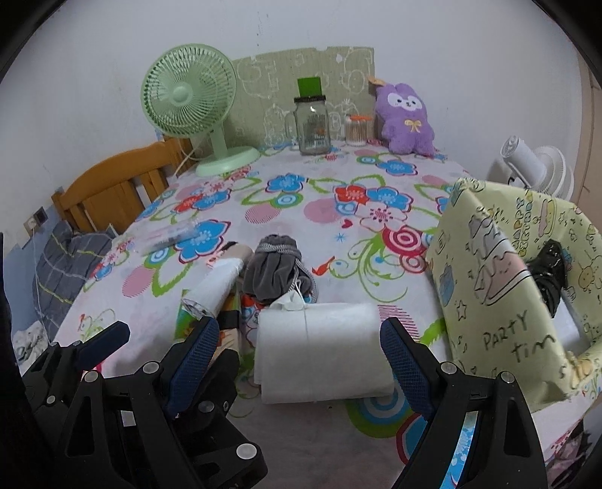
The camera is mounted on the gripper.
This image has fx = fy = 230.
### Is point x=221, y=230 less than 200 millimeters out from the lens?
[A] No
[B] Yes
[A] No

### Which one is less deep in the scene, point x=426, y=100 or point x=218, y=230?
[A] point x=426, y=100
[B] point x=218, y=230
[B] point x=218, y=230

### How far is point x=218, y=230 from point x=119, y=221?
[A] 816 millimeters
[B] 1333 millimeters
[A] 816 millimeters

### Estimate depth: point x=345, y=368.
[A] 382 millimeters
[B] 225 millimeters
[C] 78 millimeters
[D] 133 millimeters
[D] 133 millimeters

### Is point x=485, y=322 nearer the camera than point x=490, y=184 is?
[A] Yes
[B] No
[A] Yes

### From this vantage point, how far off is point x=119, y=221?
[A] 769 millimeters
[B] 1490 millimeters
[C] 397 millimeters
[A] 769 millimeters

